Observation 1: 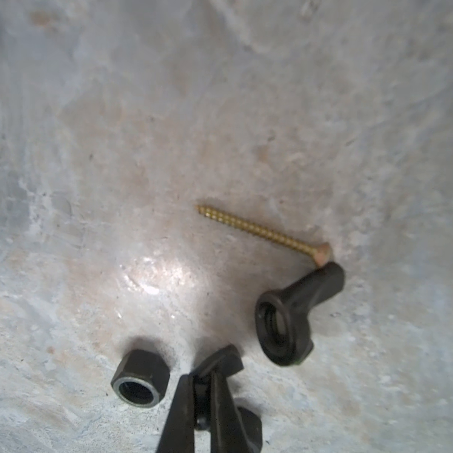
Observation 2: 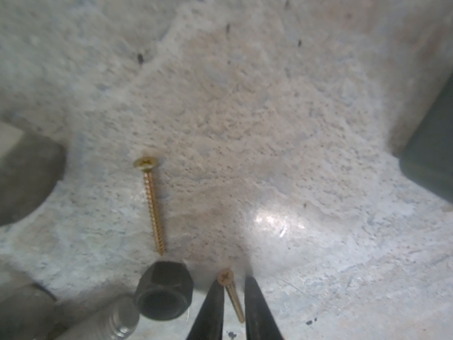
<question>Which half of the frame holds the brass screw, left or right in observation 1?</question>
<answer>right</answer>
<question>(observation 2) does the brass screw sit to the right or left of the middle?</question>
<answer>left</answer>
